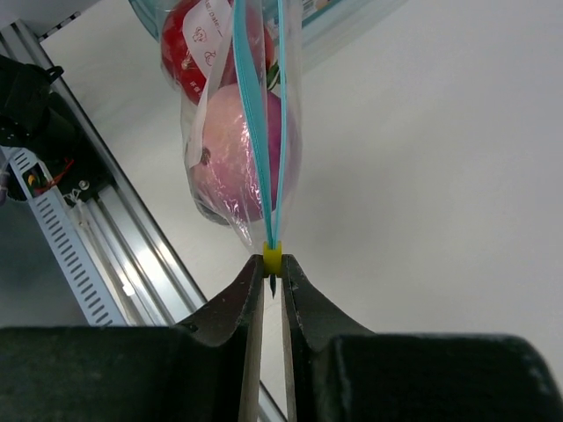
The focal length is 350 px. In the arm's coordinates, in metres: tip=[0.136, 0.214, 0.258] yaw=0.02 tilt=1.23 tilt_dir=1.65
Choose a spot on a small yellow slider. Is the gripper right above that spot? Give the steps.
Small yellow slider: pixel (274, 257)
Going straight down, the gripper lands at: (272, 260)
Gap right in the image ~ 0.002 m
Gap up in the image ~ -0.001 m
Image right, in the arm's axes = (cos(yaw), sin(yaw)) = (cos(0.02), sin(0.02)) = (1.000, 0.020)
Image up, in the arm's axes = (-sin(yaw), cos(yaw)) = (-0.020, 1.000)
Move = gap right * image right + gap up * image up = 0.002 * (1.000, 0.020) + (-0.001) * (-0.020, 1.000) = (0.002, -0.001) m
Goal = tip + move = (0.136, 0.214) + (0.002, -0.001) = (0.138, 0.213) m
Length of the move = sqrt(0.002**2 + (-0.001)**2) = 0.002 m
Lined up (within 0.02 m)? 0.002 < 0.02, so yes
